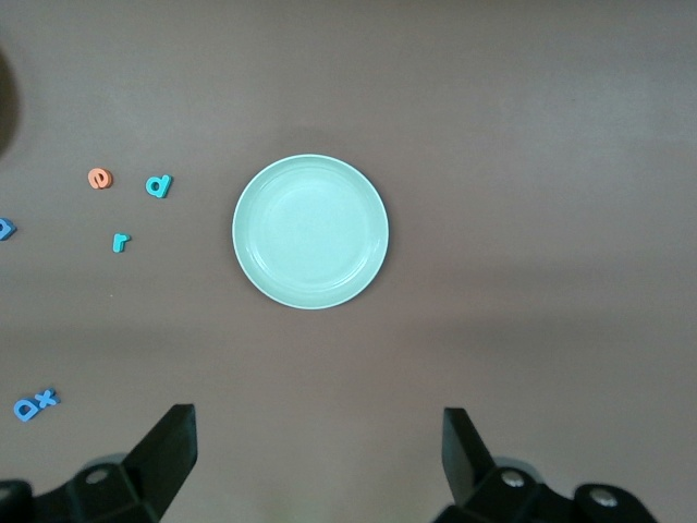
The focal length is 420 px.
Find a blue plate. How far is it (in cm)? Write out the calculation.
Pixel: (310, 231)
Edge pixels: (255, 176), (365, 286)
Apparent span = sqrt((365 - 255)^2 + (286 - 176)^2) = 156 px
Physical span ≈ 19.8 cm
Distance from the camera = focal length * physical span / apparent span = 420 * 19.8 / 156 = 53.3 cm
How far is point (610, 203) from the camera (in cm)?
56.1
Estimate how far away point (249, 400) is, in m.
0.607
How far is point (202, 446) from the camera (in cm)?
62.0
